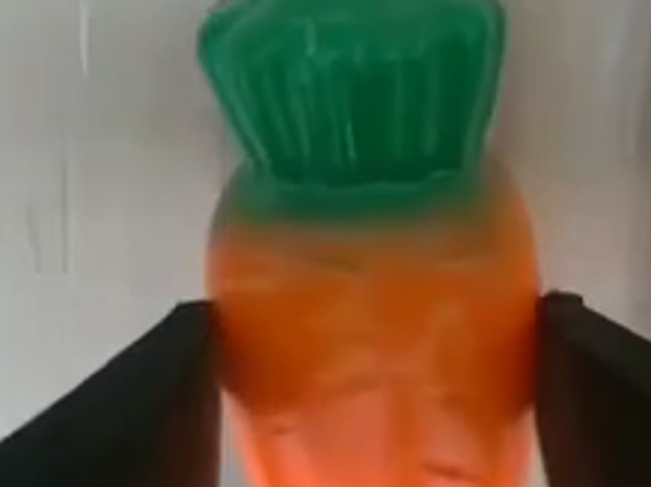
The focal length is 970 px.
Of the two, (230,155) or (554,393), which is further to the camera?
(230,155)

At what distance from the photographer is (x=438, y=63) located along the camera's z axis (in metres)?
0.102

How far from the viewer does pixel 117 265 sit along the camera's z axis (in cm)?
13.6

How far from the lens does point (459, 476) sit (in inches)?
4.18

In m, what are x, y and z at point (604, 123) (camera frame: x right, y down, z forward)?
(0.035, -0.015, 0.123)

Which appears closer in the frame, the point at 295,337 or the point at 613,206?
the point at 295,337

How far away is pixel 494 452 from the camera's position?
0.107 metres

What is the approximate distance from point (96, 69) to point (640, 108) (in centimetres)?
7.0

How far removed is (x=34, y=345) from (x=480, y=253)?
0.242ft

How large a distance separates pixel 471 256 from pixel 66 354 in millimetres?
70

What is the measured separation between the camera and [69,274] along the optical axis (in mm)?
138

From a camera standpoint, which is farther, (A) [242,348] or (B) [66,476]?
(A) [242,348]

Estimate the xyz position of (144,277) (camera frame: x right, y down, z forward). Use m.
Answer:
(-0.026, 0.005, 0.137)

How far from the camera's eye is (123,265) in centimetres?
13.6

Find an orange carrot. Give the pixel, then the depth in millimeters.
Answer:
[370, 411], 103 millimeters

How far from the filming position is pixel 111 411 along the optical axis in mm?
77

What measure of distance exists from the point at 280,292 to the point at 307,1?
32 mm

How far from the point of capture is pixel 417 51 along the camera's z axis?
0.330 ft
